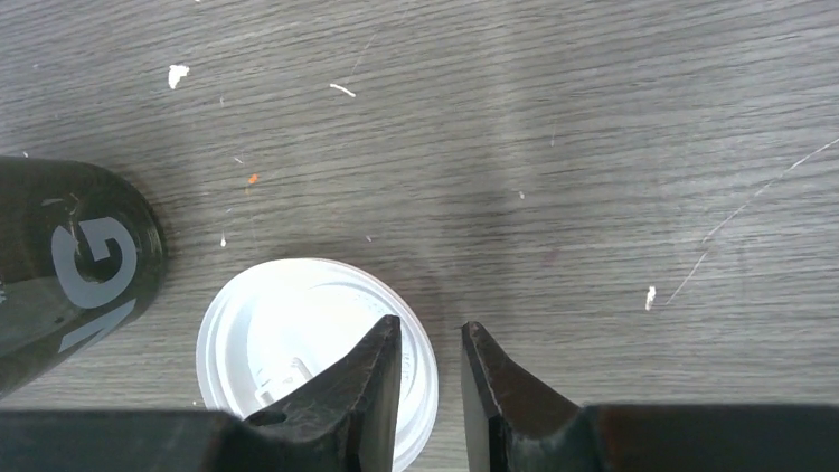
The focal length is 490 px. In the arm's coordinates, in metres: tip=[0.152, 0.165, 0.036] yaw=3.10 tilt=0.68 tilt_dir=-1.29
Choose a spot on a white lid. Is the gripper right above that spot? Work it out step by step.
White lid: pixel (295, 310)
Where the gripper would land: (450, 306)
Gap right in the picture ≈ -0.059 m
Gap up in the picture ≈ -0.004 m
Picture right, in the arm's axes = (cos(yaw), sin(yaw)) = (cos(3.10), sin(3.10)) = (-0.999, 0.042)
Picture up, in the arm's axes = (-sin(yaw), cos(yaw)) = (-0.042, -0.999)
Move = gap right × picture right + gap up × picture up = -0.059 × (-0.999, 0.042) + (-0.004) × (-0.042, -0.999) = (0.059, 0.002) m
New position = tip + move = (0.152, 0.165) + (0.059, 0.002) = (0.211, 0.167) m
Distance to move = √(0.059² + 0.002²) = 0.059 m
Lined up (within 0.02 m)? 0.059 ≥ 0.02, so no
